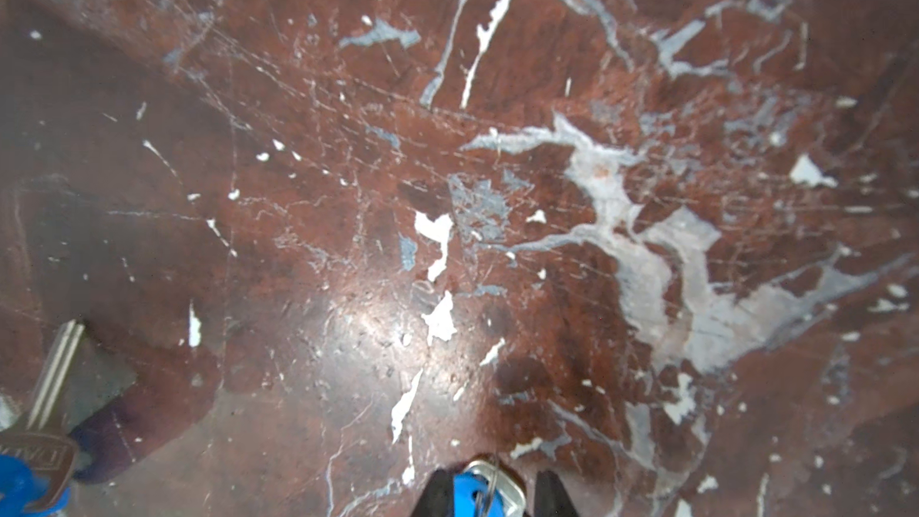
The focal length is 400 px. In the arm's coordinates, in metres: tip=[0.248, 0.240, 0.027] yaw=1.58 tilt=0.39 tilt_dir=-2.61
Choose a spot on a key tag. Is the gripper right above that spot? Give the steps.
Key tag: at (477, 507)
Spot straight below the gripper: (506, 443)
Gap right in the picture ≈ -0.007 m
Gap up in the picture ≈ -0.015 m
Picture right, in the arm's axes = (cos(yaw), sin(yaw)) = (cos(1.58), sin(1.58)) = (-0.009, 1.000)
Picture up, in the arm's axes = (-sin(yaw), cos(yaw)) = (-1.000, -0.009)
Move = gap right · picture right + gap up · picture up = -0.007 · (-0.009, 1.000) + (-0.015) · (-1.000, -0.009) = (0.015, -0.007) m
Goal = tip + move = (0.248, 0.240) + (0.015, -0.007) = (0.263, 0.233) m
Distance to move = √(0.015² + (-0.007)²) = 0.017 m
Lined up (within 0.02 m)? 0.017 < 0.02, so yes
